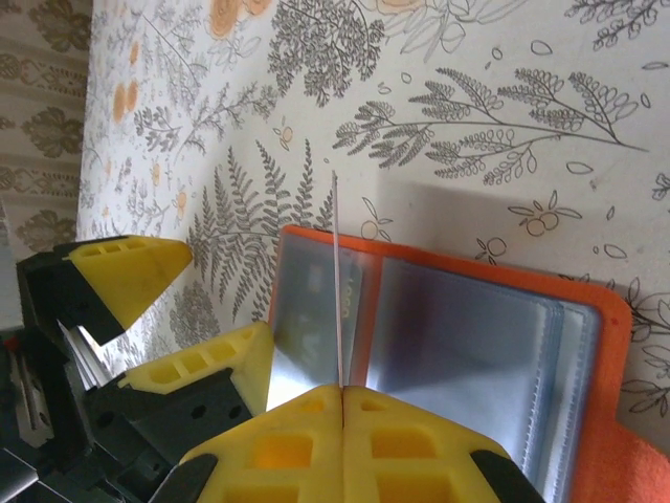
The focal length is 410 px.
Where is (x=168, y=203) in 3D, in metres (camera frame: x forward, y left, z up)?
(0.309, 0.129, 0.036)

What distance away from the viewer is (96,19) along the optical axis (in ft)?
1.579

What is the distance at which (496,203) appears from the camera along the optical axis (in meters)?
0.124

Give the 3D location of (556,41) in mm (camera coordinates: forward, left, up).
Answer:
(113, -61, 58)

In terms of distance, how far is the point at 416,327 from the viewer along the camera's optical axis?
0.139 metres

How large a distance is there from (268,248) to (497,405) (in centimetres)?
13.3

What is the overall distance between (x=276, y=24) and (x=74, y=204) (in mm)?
521

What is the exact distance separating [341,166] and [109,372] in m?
0.371

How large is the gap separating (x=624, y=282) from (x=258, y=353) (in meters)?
0.134

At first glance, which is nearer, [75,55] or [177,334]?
[177,334]

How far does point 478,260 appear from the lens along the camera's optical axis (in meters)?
0.128

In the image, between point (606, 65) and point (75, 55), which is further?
point (75, 55)

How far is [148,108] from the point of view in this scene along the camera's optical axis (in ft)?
1.132

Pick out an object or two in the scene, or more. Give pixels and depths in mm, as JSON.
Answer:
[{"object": "opened card holder", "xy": [492, 346], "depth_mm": 119}]

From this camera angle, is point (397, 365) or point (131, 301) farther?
point (131, 301)

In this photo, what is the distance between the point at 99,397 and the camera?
0.456ft

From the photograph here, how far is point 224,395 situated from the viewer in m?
0.154

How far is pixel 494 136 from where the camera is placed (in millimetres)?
125
